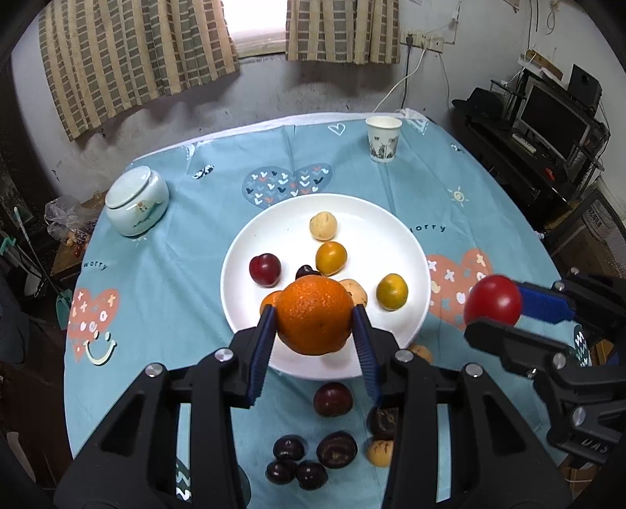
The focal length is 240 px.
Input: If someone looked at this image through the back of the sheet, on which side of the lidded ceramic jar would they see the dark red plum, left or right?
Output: left
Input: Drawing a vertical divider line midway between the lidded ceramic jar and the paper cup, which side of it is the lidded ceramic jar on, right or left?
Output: left
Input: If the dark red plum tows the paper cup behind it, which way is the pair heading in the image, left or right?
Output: left
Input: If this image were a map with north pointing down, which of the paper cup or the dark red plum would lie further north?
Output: the dark red plum
